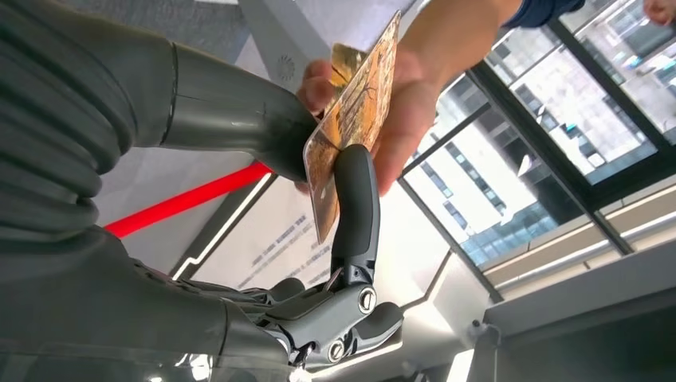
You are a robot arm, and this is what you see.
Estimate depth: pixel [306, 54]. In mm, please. 1106 millimeters
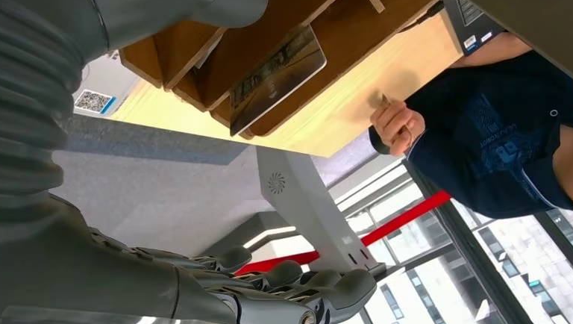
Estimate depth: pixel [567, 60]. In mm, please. 174 millimeters
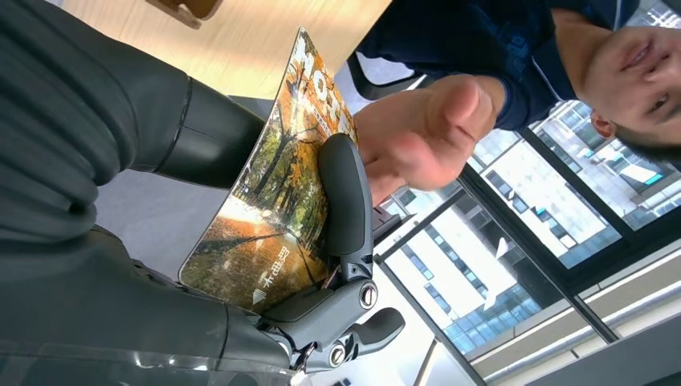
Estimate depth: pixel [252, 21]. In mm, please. 379 millimeters
